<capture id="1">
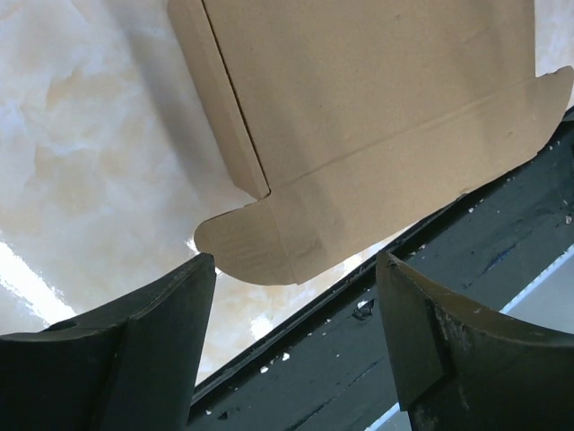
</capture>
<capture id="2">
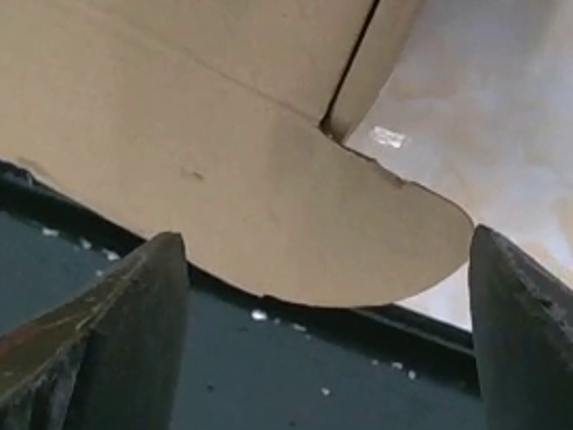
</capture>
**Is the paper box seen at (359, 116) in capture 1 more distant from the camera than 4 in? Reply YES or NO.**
YES.

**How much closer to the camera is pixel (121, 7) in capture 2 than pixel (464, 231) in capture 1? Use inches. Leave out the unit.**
4.4

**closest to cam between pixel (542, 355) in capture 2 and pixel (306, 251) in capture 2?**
pixel (542, 355) in capture 2

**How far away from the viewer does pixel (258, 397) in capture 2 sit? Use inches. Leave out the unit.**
11.2

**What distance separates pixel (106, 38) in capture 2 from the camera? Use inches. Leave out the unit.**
7.0

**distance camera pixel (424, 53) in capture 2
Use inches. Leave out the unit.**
8.3

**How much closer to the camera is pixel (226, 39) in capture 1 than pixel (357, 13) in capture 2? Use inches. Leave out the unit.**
1.0

